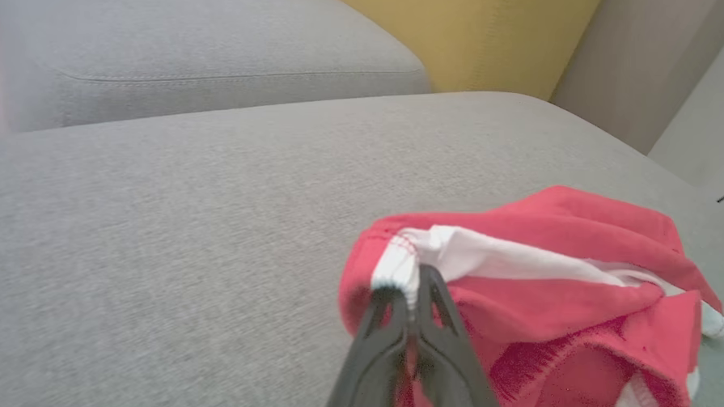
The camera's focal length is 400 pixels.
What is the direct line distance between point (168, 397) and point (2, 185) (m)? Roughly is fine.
~0.17 m
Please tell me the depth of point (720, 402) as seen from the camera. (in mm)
~208 mm
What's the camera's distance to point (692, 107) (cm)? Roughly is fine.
~87 cm
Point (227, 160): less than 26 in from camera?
yes
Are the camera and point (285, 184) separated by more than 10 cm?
yes
